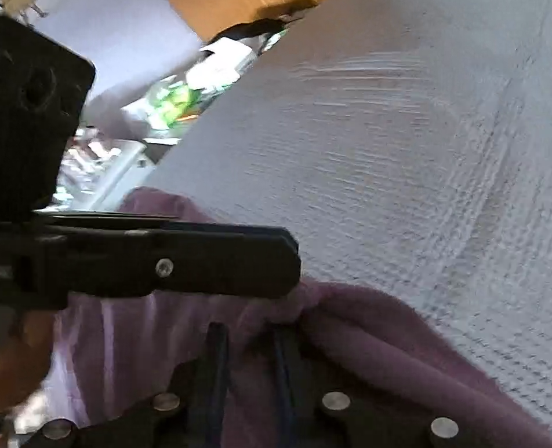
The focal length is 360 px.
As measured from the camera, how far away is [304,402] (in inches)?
3.12

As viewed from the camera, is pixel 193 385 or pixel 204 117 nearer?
pixel 193 385

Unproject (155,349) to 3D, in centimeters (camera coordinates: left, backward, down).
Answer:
(6.9, -18.9, 7.3)

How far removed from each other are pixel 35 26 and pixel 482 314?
158.1cm

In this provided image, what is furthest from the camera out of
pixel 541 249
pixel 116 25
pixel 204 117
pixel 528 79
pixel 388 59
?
pixel 116 25

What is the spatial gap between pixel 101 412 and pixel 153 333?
63 millimetres

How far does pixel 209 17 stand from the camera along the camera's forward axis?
1272 millimetres

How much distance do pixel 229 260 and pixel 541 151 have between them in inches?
6.79

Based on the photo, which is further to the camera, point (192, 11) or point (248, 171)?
point (192, 11)

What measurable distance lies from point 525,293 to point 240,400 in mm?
130

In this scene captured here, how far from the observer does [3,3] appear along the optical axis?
0.881 m

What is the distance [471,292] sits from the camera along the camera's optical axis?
0.135m

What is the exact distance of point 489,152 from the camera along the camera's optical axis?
0.171 metres

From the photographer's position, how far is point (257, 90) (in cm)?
38.6

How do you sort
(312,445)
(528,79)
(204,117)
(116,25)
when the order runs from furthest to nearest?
1. (116,25)
2. (204,117)
3. (528,79)
4. (312,445)

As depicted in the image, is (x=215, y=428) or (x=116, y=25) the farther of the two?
(x=116, y=25)

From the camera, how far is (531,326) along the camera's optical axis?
0.363ft

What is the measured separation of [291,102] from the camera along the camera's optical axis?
1.064ft

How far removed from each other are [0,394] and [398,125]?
10.61 inches

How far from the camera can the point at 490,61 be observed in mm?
213

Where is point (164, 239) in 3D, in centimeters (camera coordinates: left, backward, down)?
(3.4, -10.4, 0.5)

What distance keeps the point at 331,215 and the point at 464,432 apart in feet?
0.504

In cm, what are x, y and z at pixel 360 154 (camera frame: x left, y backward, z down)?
(-5.6, -22.7, -4.6)
